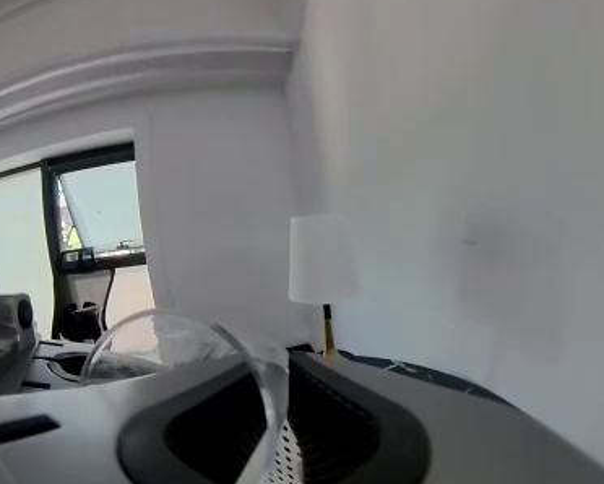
The depth of the surface at (487, 161) is 0.368m.
Measured point to point, the surface at (380, 47) and the surface at (208, 169) are 1.254m apart.
Depth-wise, the surface at (315, 332) exceeds the surface at (380, 47) by 1.060m.
Between the surface at (208, 169) and the surface at (319, 95), the nearer to the camera turns out to be the surface at (319, 95).
Measured in 3D, the distance from the surface at (319, 95) to the surface at (112, 77) is 1.192m.
